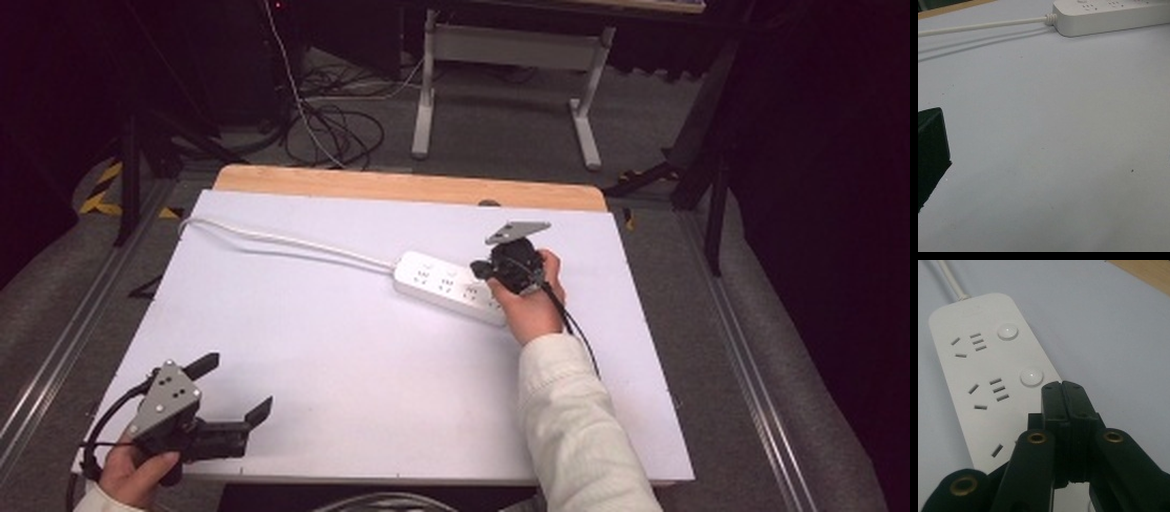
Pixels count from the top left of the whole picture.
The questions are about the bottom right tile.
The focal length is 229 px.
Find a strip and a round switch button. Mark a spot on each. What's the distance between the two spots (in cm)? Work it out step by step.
Strip: pixel (986, 374), depth ≈ 14.3 cm
Round switch button: pixel (1031, 376), depth ≈ 14.3 cm
Difference across the image ≈ 2.8 cm
Depth difference = 14.3 − 14.3 = 0.0 cm
Straight-line distance = √(difference across the image² + depth difference²) = √(2.8² + 0.0²) = 2.8 cm
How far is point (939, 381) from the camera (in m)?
0.175
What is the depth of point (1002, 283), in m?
0.233
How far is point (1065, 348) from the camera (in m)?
0.196
